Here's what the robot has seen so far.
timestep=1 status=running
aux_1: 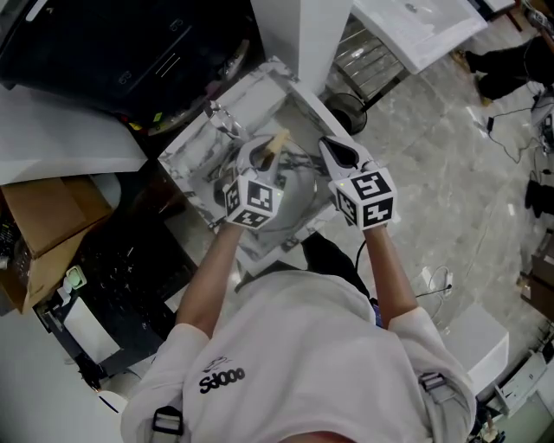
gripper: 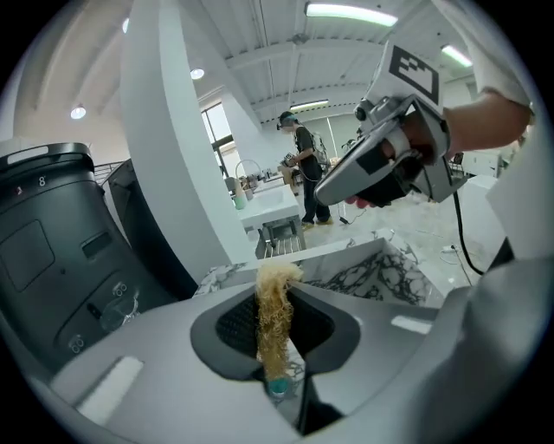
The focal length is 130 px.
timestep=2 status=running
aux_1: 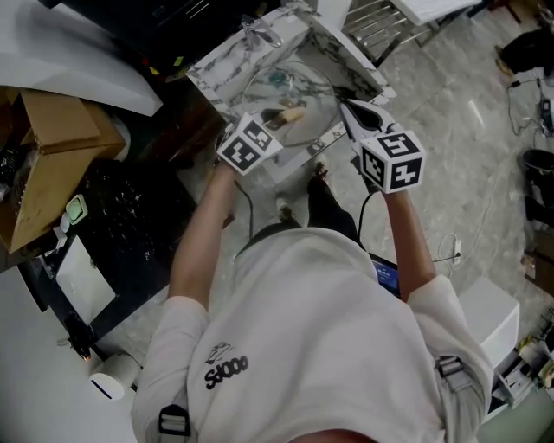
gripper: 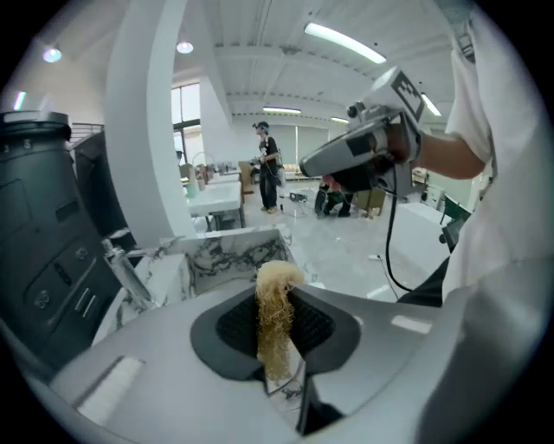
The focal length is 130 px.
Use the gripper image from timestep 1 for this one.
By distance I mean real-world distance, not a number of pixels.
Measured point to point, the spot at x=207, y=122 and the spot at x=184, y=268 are 566.6 cm apart.
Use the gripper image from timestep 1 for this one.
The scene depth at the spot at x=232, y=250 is 45.6 cm.
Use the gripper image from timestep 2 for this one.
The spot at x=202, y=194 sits 100.5 cm from the camera.
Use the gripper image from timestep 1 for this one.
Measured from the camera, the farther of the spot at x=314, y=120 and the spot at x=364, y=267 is the spot at x=314, y=120.
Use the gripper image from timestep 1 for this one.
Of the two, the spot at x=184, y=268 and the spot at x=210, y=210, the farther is the spot at x=184, y=268.
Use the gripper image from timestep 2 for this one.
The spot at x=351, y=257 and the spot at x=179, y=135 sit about 615.6 cm from each other.
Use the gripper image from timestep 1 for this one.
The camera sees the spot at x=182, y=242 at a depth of 41.9 cm.
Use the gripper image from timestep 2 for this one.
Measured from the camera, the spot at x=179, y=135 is 369.4 cm away.
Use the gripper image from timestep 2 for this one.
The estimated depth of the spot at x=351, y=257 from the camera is 142.6 cm.
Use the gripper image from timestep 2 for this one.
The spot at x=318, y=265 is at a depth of 137.4 cm.
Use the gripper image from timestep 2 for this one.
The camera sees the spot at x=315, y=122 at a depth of 432.8 cm.
